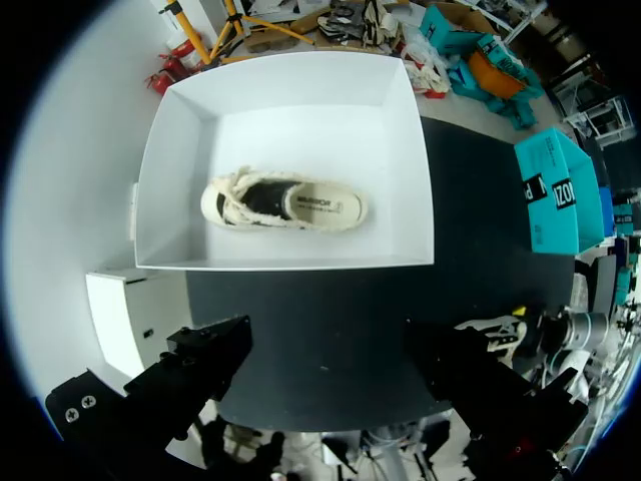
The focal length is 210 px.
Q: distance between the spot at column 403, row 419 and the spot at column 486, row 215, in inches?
Just about 19.5 in.

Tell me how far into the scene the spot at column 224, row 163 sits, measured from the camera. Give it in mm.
The depth is 341 mm.

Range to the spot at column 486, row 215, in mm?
Somewhere near 348 mm.

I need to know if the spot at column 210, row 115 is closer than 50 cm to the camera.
Yes

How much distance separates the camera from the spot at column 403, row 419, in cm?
About 34.9 cm.

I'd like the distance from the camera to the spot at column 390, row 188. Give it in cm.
It's about 34.5 cm away.

